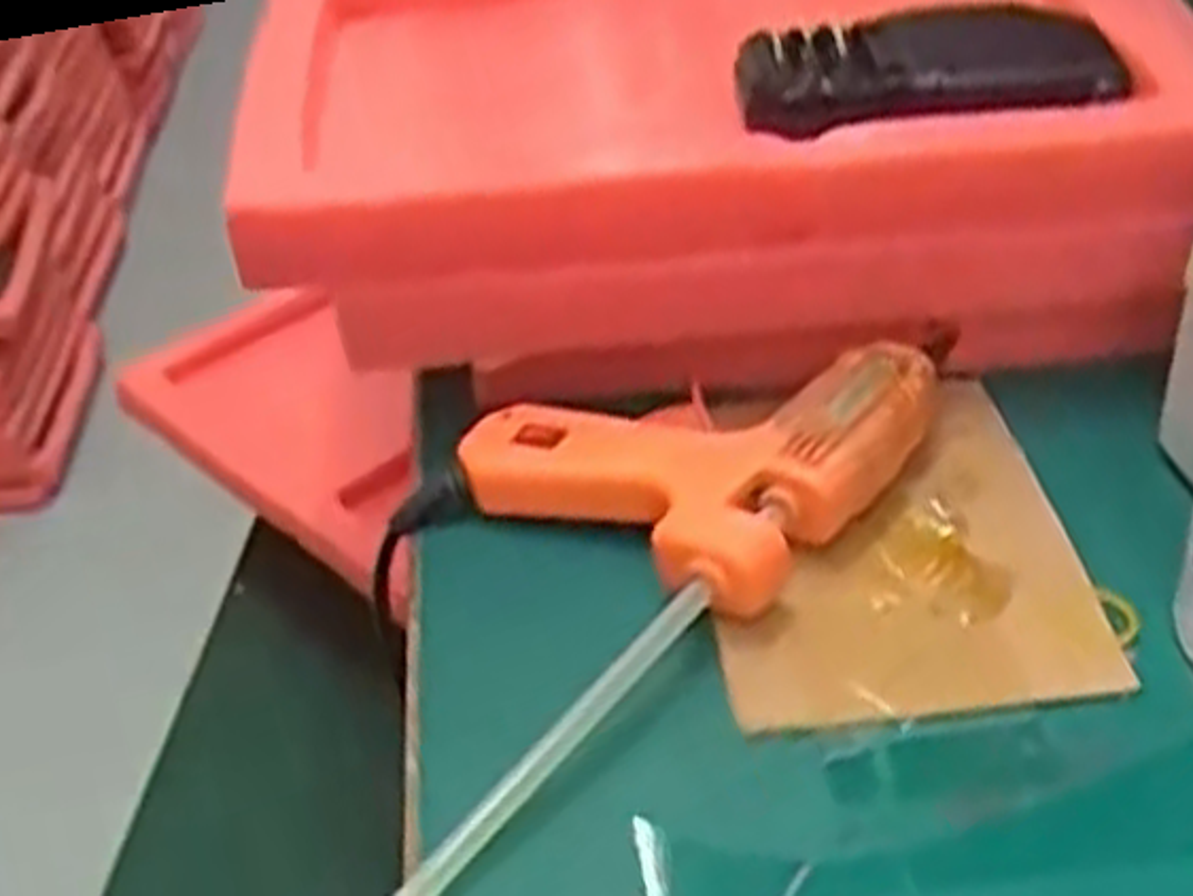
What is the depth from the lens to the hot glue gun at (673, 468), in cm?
46.5
